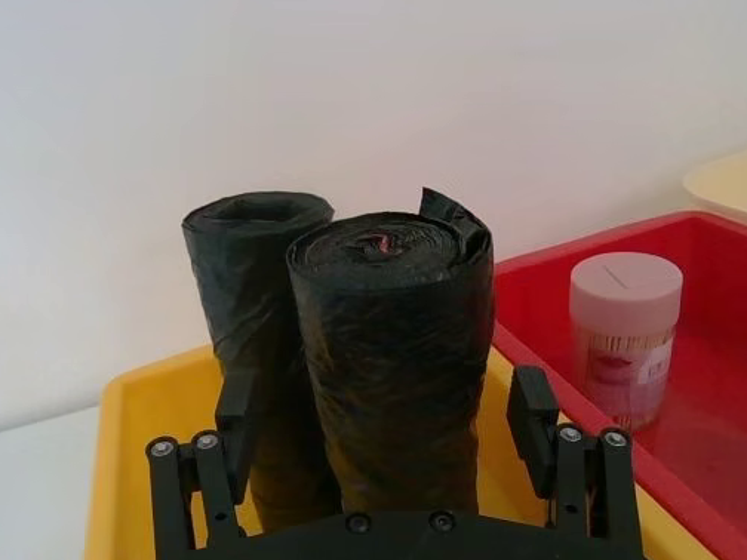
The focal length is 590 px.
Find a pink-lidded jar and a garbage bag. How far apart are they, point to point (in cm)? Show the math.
Pink-lidded jar: at (624, 292), depth ~ 27.2 cm
Garbage bag: at (239, 236), depth ~ 17.5 cm
Difference in the image plane ~ 15.9 cm
Depth difference = 27.2 - 17.5 = 9.7 cm
Total distance = sqrt(difference in the image plane**2 + depth difference**2) = sqrt(15.9**2 + 9.7**2) = 18.6 cm
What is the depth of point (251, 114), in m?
0.326
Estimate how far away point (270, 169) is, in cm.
34.3
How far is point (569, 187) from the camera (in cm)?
43.5
